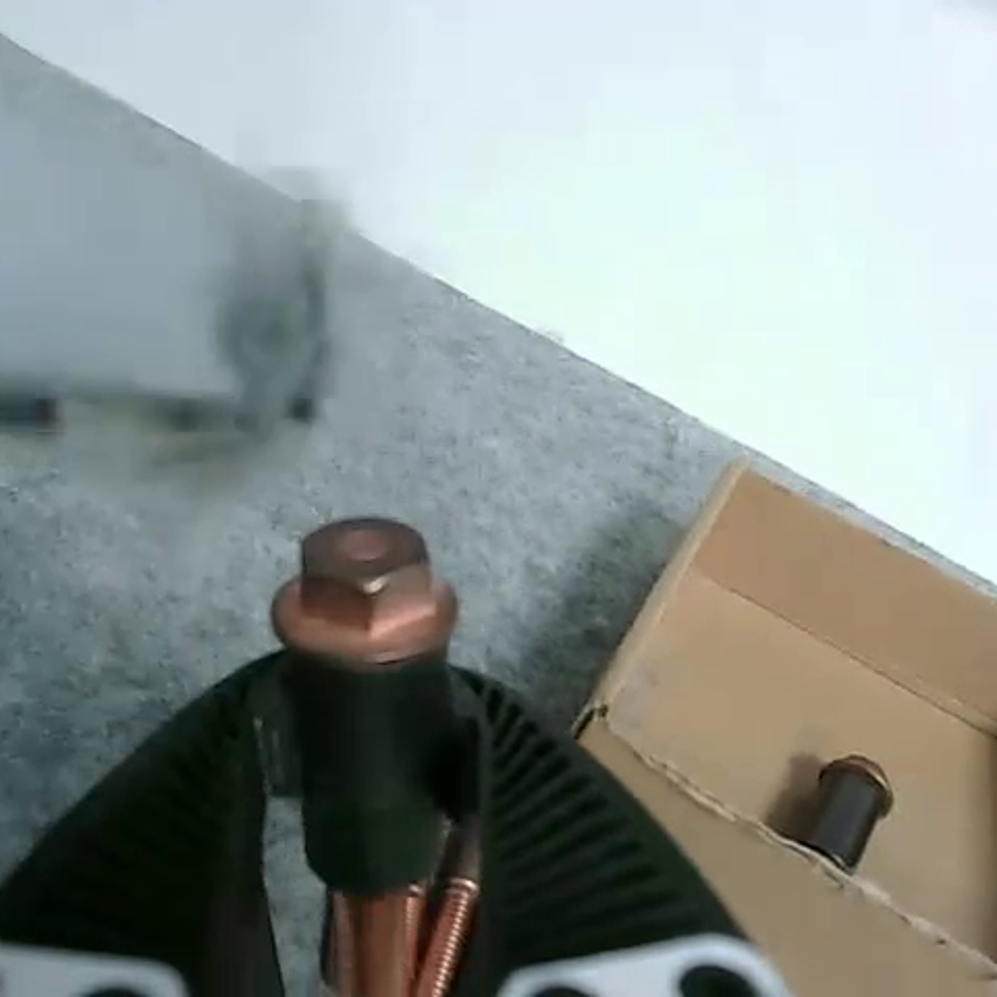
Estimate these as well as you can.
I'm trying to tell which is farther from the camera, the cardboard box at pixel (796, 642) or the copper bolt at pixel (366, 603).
the cardboard box
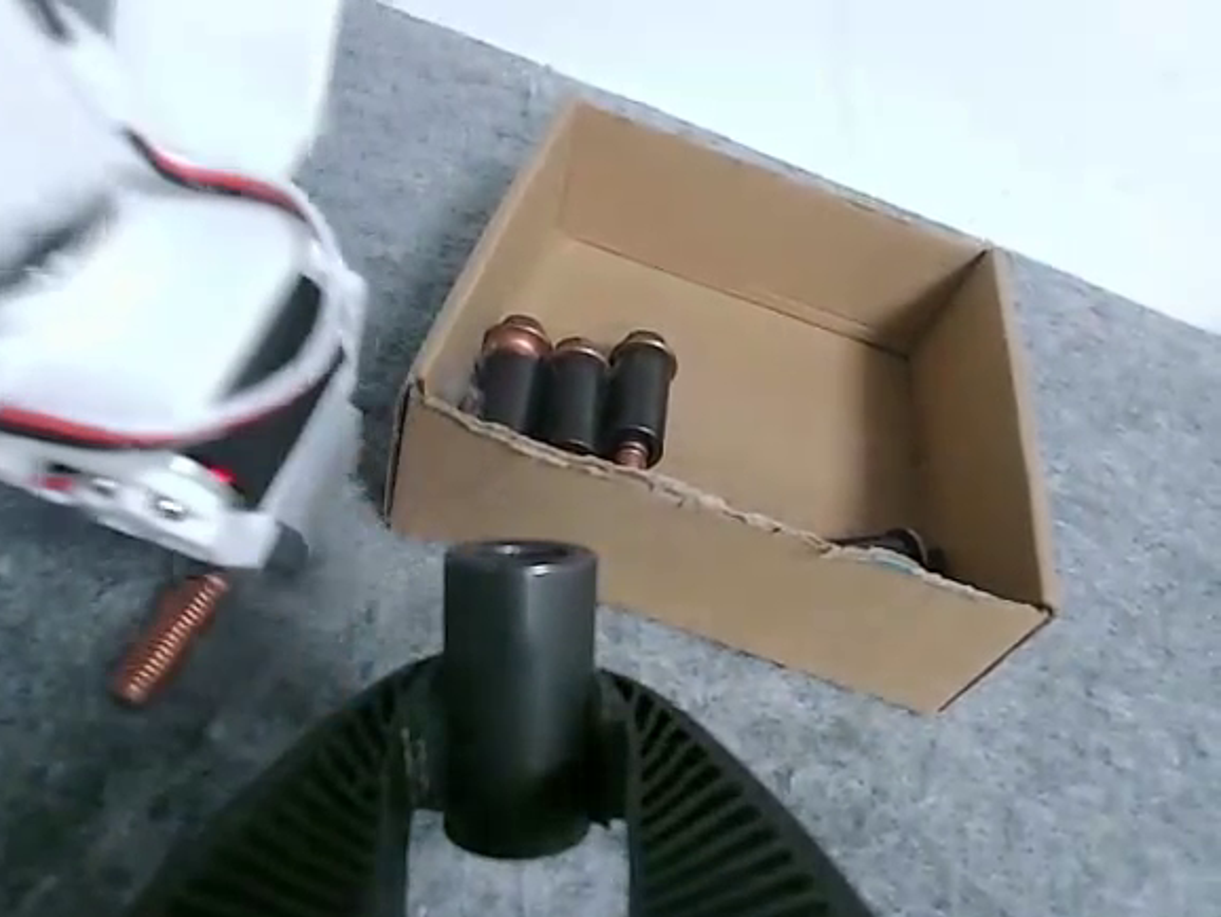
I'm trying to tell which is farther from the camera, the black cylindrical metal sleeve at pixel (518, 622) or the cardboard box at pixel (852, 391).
the cardboard box
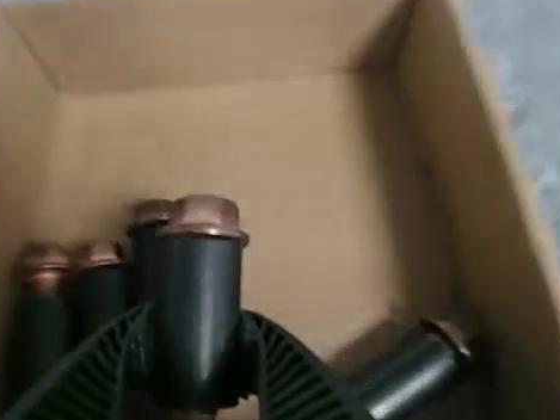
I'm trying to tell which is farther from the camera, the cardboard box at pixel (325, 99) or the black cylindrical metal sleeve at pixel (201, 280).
the cardboard box
